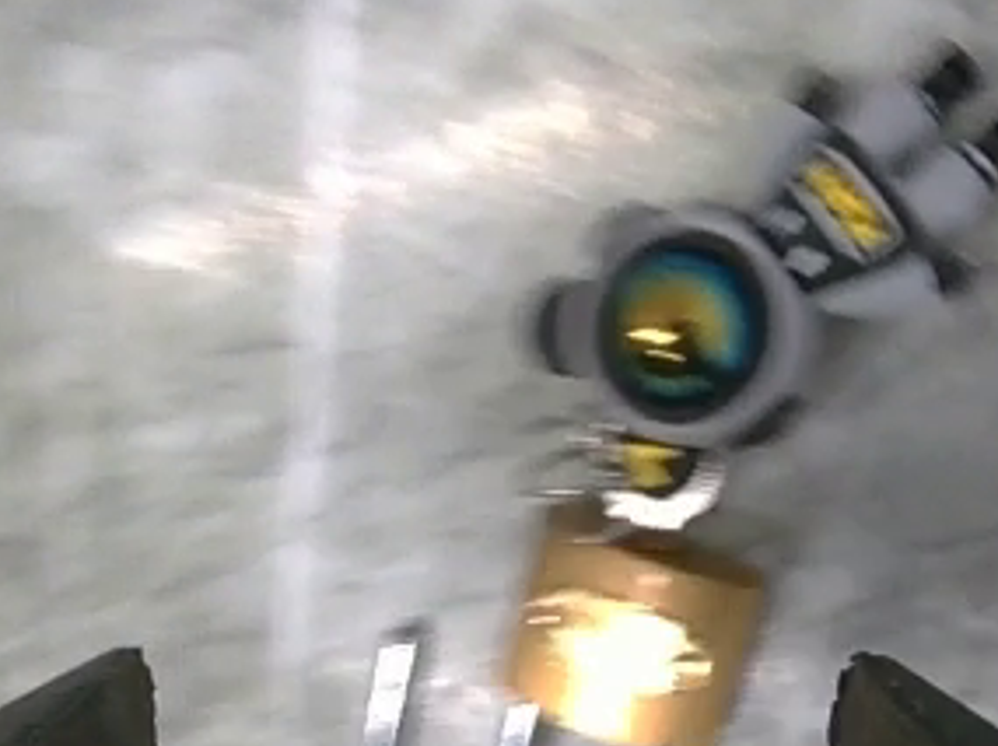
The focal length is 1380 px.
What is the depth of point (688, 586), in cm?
16.9
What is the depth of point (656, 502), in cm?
17.1
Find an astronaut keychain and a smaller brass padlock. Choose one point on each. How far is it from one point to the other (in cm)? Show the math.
Astronaut keychain: at (695, 334), depth ≈ 15.2 cm
Smaller brass padlock: at (639, 625), depth ≈ 17.2 cm
Gap across the image ≈ 3.4 cm
Depth gap = 17.2 − 15.2 = 2.0 cm
Total distance = √(gap across the image² + depth gap²) = √(3.4² + 2.0²) = 3.9 cm
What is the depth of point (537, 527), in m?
0.187
